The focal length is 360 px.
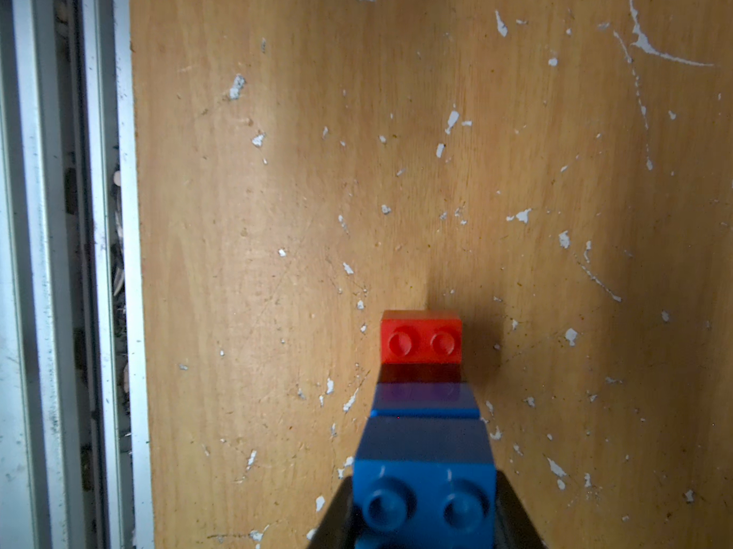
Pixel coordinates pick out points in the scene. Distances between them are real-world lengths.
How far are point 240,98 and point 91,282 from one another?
13.5 centimetres

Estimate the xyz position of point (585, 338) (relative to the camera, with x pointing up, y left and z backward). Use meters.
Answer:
(-0.033, -0.121, -0.182)

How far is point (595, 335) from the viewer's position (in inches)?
7.15

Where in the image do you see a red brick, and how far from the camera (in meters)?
(422, 339), 0.132 meters

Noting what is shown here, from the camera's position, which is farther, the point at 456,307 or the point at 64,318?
the point at 64,318

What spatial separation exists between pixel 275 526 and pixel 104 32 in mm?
274

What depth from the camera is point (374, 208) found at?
0.623 ft

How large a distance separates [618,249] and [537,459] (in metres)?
0.118

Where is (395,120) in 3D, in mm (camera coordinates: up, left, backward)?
(73, -16, -185)

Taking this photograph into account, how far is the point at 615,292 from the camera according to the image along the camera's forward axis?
179 millimetres

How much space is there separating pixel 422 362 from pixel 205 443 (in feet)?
0.490

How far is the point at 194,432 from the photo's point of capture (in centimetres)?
21.2

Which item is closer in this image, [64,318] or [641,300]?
[641,300]

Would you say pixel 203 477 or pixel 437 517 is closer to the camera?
pixel 437 517

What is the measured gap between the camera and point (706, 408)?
7.00 inches

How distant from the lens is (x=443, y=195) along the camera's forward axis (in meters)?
0.185

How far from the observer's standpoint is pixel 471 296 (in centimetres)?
18.8

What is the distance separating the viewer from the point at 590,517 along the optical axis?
0.191 metres
